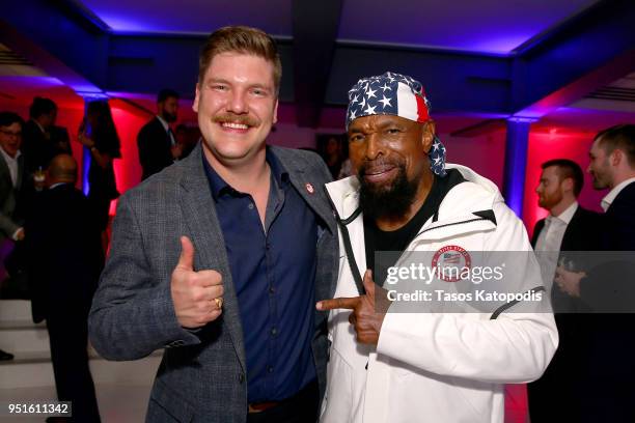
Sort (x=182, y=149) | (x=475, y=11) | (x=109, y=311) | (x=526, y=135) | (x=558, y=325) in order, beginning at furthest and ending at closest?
(x=526, y=135)
(x=475, y=11)
(x=182, y=149)
(x=558, y=325)
(x=109, y=311)

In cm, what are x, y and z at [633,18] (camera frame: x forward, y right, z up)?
(466, 309, 189)

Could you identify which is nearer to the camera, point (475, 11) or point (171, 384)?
point (171, 384)

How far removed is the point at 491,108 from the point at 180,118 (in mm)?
7591

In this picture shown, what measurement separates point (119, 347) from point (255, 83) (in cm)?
93

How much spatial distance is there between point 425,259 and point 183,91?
705cm

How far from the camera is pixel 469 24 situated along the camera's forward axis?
21.0ft

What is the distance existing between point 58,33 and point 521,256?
6.21 metres

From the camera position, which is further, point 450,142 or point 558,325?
point 450,142

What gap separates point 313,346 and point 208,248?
571mm

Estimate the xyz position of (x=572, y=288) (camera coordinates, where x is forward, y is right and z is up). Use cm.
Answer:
(313, 167, -51)

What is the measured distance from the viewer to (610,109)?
9047 mm

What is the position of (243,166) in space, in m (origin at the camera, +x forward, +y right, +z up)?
(1.67, -0.26, 0.16)

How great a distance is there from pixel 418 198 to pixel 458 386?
0.69 m

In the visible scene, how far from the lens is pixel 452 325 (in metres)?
1.40

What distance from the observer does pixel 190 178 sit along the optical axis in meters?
1.56

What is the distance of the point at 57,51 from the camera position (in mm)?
5824

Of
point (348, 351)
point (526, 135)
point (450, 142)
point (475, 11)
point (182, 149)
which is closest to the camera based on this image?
point (348, 351)

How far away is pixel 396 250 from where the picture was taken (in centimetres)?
174

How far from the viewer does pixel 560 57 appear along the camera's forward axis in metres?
6.27

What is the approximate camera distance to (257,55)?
1609 millimetres

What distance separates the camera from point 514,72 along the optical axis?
777 cm

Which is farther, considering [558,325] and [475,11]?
[475,11]
